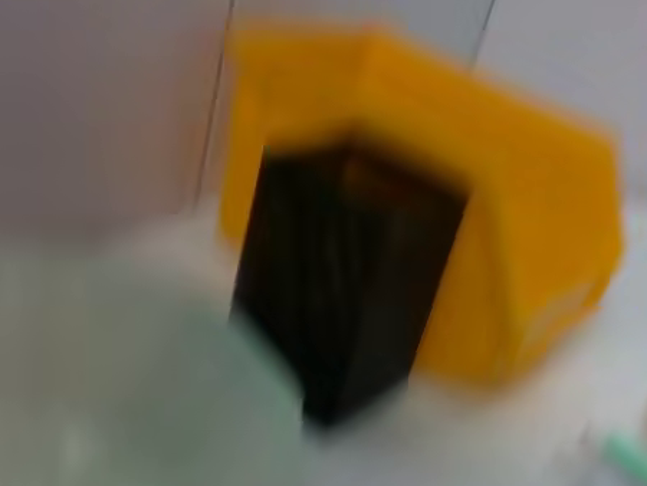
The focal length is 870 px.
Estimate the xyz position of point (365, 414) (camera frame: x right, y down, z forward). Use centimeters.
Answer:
(2.1, 8.4, 42.3)

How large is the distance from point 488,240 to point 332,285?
0.087 m

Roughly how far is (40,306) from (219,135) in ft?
0.744

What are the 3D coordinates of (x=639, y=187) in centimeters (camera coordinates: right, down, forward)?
(30.0, -5.3, 83.0)

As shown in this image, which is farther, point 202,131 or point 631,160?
point 631,160

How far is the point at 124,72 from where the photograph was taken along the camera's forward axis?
1.556ft

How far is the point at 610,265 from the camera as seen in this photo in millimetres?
511

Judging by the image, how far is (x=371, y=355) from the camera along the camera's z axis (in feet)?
1.338

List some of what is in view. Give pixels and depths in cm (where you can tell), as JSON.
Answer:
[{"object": "trash can", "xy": [521, 226]}, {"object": "pen holder", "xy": [341, 285], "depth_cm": 38.0}]

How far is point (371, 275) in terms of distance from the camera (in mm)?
370

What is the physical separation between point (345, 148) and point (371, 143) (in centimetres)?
1.3

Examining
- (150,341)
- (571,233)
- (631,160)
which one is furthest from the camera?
(631,160)

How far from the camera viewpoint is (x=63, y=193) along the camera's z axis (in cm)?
47.8

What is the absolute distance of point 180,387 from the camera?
0.364 meters

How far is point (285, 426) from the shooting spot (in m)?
0.327

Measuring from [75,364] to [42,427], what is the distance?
2.9 cm

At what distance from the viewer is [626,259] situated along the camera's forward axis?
680mm

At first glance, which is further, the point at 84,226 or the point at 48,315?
the point at 84,226
